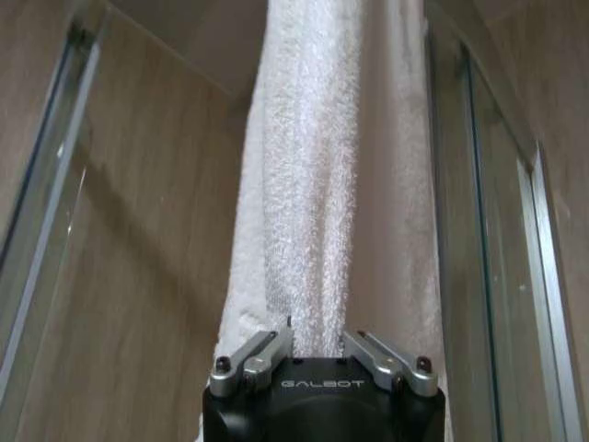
[INFO] closer one (the surface at (571, 229), the surface at (92, 422)): the surface at (571, 229)
[INFO] viewer distance to the surface at (176, 343): 887 millimetres
[INFO] far object the surface at (4, 326) vs the surface at (38, 412): the surface at (38, 412)
